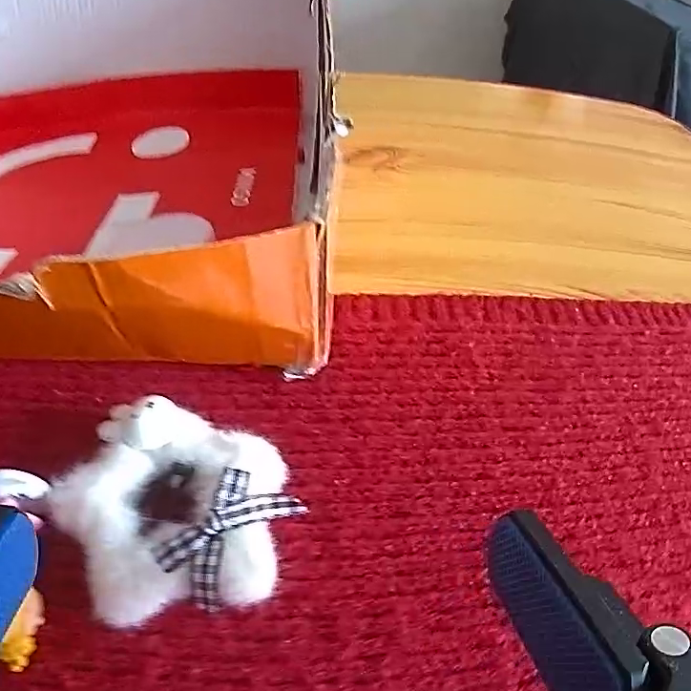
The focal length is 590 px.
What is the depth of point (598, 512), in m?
0.139
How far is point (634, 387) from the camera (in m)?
0.168
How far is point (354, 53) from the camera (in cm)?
116.8
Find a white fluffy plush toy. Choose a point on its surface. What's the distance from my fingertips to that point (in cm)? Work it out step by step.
Where the fingertips would meet: pixel (268, 524), depth ≈ 12.9 cm
White fluffy plush toy: pixel (183, 520), depth ≈ 13.6 cm
Forward = object depth - fingertip depth = 13.6 - 12.9 = 0.7 cm
Right of the fingertips ≈ -2.0 cm
Down from the fingertips ≈ 0.1 cm
Total distance = √(forward² + right² + down²) = √(0.7² + (-2.0)² + 0.1²) = 2.1 cm
